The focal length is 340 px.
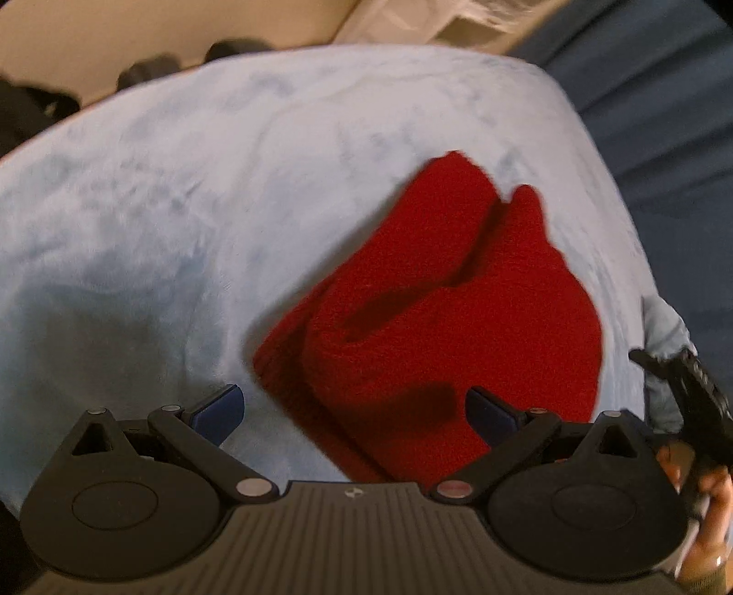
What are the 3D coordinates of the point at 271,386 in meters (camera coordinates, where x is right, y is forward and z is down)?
(-0.045, 0.167, 0.042)

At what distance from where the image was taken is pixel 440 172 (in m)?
0.256

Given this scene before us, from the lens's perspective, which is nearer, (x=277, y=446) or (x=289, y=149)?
(x=277, y=446)

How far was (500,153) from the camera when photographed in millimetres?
409

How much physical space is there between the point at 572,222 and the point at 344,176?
0.483 m

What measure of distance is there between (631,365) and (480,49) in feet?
3.782

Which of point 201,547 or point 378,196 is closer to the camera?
point 201,547

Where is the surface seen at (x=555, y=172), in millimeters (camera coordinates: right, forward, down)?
(376, 540, -254)

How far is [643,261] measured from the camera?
0.895 m

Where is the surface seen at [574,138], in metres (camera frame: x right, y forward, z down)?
(0.620, 0.749, -0.479)

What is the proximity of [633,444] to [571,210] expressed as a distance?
24.12 inches

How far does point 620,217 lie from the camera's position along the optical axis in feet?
2.700

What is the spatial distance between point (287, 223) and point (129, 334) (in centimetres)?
11.8

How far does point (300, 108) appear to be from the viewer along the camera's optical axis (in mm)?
245

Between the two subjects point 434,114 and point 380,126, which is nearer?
point 380,126

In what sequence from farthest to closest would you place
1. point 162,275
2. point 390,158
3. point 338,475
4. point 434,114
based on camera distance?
point 434,114 → point 390,158 → point 338,475 → point 162,275

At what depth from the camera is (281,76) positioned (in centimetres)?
24.5

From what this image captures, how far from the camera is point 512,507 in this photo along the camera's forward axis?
5.1cm

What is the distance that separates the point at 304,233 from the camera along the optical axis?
216 mm

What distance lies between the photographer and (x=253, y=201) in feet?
0.661

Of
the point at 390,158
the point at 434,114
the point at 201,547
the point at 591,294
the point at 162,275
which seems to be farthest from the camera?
the point at 591,294

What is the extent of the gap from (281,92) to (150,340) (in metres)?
0.221

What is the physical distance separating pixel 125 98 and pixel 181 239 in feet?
0.429
